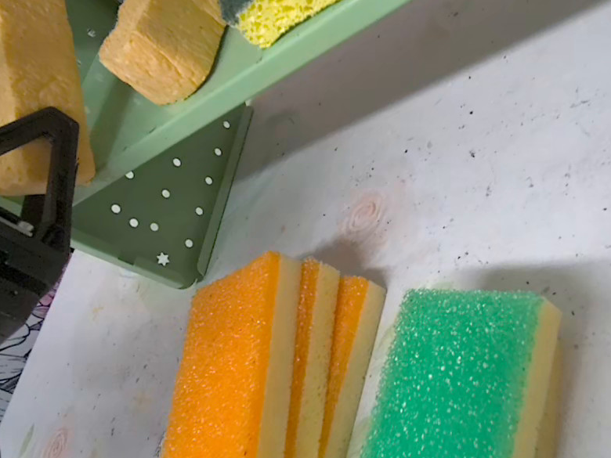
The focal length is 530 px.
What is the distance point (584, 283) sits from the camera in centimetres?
20.9

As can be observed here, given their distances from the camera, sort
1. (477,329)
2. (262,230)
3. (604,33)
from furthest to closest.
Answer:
(262,230) → (604,33) → (477,329)

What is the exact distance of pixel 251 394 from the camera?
0.253 metres

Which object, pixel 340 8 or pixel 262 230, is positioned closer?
pixel 340 8

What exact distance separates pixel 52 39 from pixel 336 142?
0.179m

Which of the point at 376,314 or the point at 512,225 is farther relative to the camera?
the point at 376,314

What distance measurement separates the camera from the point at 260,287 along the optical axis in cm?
28.4

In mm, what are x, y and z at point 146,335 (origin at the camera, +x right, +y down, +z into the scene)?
(-130, 90, 522)

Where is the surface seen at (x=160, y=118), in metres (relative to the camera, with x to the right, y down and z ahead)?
(-0.066, -0.050, 0.297)

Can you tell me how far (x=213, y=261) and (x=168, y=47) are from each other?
0.818 ft

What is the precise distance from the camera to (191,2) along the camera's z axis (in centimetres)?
26.8

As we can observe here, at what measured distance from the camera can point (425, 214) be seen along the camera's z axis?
0.308 m

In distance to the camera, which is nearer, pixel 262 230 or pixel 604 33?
pixel 604 33

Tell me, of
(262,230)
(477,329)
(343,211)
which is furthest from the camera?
(262,230)

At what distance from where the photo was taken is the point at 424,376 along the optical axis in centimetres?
20.6

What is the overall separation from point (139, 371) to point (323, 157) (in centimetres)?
23.7

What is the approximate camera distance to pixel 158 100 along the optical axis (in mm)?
290

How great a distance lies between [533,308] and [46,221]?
0.734 feet

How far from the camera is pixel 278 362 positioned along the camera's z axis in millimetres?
264

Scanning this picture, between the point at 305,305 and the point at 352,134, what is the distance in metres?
0.162

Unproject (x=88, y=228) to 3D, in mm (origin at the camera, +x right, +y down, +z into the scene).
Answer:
(-147, 1, 444)

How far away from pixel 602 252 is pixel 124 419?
0.410 meters

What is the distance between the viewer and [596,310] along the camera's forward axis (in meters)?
0.200
